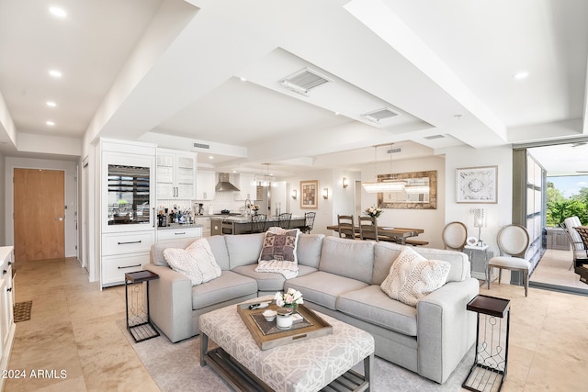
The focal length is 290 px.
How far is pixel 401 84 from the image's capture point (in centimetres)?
247

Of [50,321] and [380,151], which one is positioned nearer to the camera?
[50,321]

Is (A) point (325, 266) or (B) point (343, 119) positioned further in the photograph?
(B) point (343, 119)

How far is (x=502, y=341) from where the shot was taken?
2842 millimetres

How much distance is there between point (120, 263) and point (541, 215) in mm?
8424

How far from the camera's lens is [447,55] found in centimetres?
248

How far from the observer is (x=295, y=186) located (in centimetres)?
1065

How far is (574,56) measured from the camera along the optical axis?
8.12ft

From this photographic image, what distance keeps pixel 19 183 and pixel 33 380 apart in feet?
19.5

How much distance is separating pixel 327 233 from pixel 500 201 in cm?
514

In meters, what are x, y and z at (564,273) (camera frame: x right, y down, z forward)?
(4.95, 1.41, 5.34)

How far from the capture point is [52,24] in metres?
2.19

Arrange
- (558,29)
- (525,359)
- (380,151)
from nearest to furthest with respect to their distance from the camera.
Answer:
(558,29) → (525,359) → (380,151)

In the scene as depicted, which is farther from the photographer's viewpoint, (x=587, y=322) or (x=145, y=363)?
(x=587, y=322)

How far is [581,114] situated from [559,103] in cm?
68

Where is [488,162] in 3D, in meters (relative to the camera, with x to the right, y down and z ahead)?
(3.45, -0.60, 5.18)

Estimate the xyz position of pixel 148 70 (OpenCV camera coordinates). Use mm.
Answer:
(-1108, -958, 2223)

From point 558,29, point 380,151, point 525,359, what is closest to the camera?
point 558,29

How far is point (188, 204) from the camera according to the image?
6.43 meters

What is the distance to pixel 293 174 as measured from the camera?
10711 millimetres

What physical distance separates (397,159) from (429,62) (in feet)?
17.1

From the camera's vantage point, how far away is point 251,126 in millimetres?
5051

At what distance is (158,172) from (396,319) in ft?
15.8
